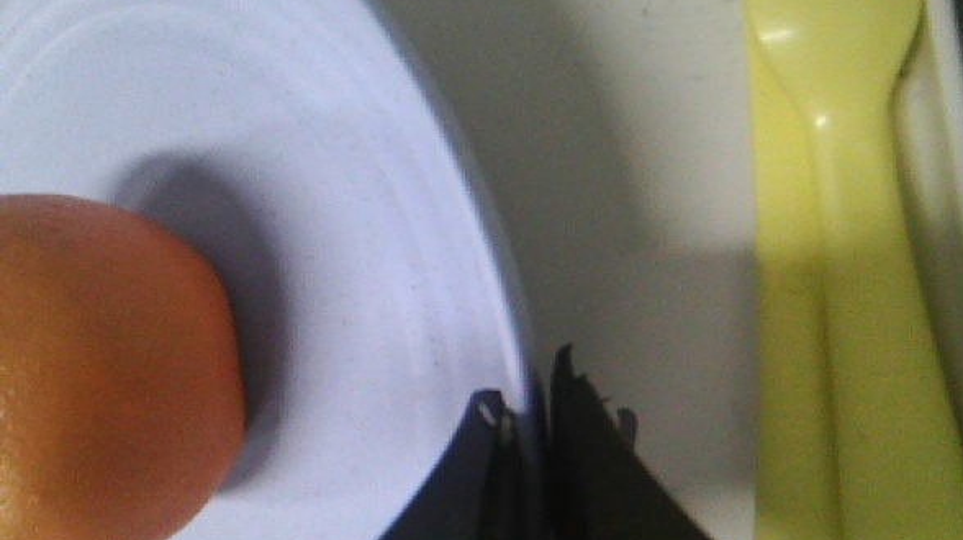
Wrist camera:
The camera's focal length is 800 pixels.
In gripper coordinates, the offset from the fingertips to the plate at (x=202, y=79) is 71 mm to the left, 40 mm up and 73 mm forward.
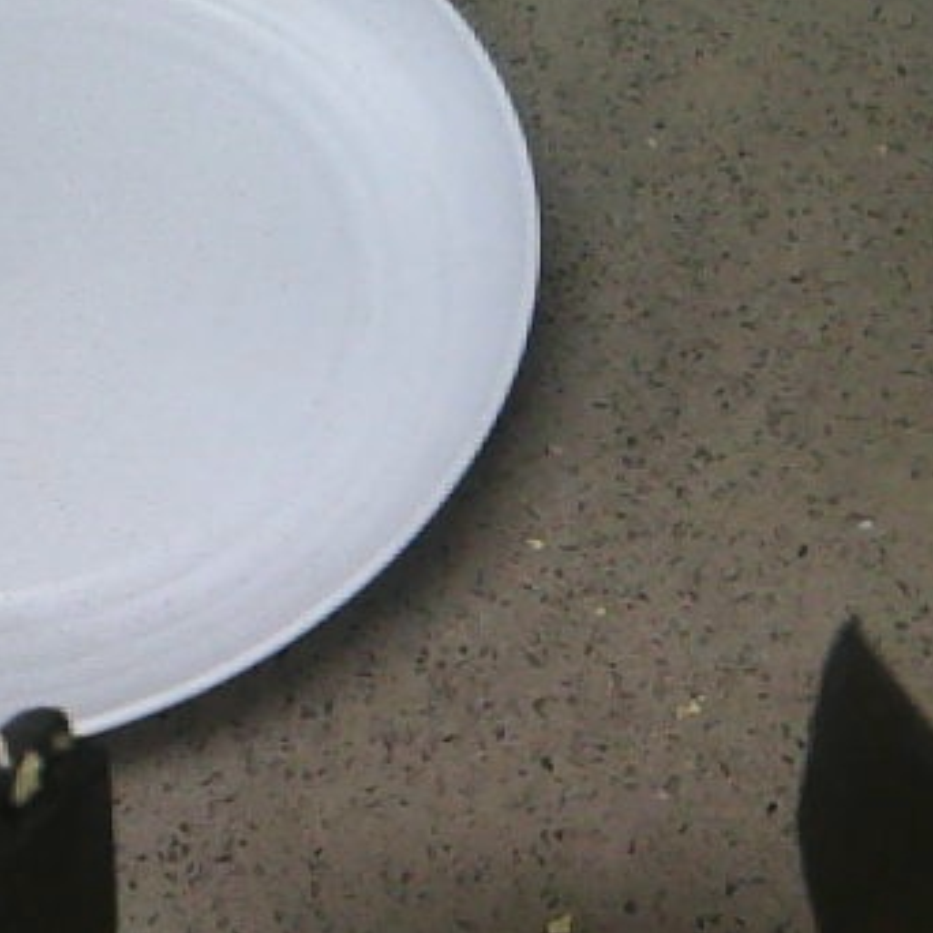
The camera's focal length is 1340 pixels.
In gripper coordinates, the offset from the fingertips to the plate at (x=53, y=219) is 87 mm to the left, 8 mm up and 200 mm forward.
